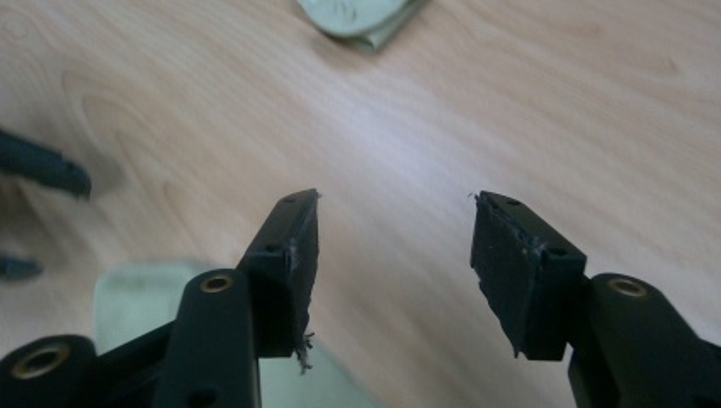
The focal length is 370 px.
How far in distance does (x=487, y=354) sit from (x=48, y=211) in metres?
0.227

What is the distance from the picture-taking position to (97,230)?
0.186 m

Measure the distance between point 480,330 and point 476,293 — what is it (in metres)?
0.015

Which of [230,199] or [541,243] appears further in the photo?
[230,199]

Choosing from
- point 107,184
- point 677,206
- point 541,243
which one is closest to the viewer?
point 541,243

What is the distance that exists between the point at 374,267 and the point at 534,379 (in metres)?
0.077

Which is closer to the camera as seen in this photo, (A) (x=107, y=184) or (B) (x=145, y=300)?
(B) (x=145, y=300)

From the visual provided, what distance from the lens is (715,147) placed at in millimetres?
174

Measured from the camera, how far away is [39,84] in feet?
0.756

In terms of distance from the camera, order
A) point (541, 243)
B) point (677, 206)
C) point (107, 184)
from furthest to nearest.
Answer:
1. point (107, 184)
2. point (677, 206)
3. point (541, 243)

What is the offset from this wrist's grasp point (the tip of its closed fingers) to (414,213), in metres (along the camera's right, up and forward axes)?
(0.017, 0.002, 0.062)

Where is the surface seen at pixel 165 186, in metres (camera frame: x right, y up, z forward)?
(-0.101, 0.009, 0.193)

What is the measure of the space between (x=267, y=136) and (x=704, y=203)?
0.689 ft

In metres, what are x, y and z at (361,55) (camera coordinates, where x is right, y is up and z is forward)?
(0.001, 0.087, 0.215)

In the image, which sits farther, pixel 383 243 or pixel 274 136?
pixel 274 136

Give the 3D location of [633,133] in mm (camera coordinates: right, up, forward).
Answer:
(135, 35, 181)

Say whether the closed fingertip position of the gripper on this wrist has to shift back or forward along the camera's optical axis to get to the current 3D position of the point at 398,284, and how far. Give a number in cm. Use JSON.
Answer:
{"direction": "forward", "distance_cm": 5.0}

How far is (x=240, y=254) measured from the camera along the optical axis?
0.572ft

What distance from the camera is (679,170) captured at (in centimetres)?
17.1

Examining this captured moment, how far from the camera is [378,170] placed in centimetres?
18.5

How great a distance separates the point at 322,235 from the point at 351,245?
15 millimetres

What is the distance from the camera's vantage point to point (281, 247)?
0.246ft

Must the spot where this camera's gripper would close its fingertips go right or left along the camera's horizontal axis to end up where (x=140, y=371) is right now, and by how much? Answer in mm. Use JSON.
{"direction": "left", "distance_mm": 46}

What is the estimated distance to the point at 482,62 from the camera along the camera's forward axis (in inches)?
8.09

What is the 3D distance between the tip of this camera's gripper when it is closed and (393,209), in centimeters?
6.5

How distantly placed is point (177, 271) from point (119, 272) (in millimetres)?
29

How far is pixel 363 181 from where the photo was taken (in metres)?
0.184
